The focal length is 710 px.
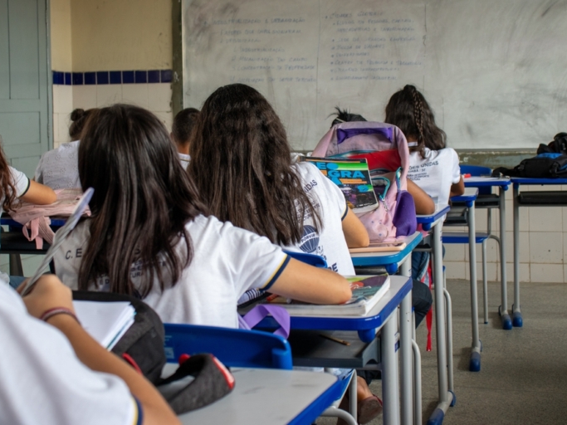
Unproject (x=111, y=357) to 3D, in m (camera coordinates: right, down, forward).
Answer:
(-0.18, 0.15, 0.75)

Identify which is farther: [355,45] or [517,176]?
[355,45]

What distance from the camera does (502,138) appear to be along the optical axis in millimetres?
4889

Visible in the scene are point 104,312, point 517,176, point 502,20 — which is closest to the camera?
point 104,312

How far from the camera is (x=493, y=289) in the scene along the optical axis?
16.4 ft

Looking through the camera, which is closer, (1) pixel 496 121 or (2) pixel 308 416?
(2) pixel 308 416

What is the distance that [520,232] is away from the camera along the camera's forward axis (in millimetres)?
5057

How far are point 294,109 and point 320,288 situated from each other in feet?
13.1

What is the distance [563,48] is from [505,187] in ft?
4.66

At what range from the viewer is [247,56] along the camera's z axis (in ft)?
17.4

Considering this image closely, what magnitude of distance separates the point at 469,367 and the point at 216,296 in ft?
7.84

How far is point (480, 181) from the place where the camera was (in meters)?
3.88

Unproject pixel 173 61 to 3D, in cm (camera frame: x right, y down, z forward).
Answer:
(-85, -116, 542)

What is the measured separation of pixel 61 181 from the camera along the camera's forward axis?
3821 mm

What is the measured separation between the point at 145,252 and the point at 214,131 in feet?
2.15

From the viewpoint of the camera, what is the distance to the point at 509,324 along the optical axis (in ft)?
13.1

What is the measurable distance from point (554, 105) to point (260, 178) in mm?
3566

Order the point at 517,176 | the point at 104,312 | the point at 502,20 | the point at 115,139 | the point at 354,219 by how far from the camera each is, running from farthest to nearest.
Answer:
the point at 502,20, the point at 517,176, the point at 354,219, the point at 115,139, the point at 104,312

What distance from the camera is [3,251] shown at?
3.23 metres

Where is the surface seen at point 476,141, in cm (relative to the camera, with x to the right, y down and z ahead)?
(134, -49, 495)

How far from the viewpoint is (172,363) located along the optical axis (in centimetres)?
112

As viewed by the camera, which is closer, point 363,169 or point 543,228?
point 363,169

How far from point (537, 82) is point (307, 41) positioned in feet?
5.32
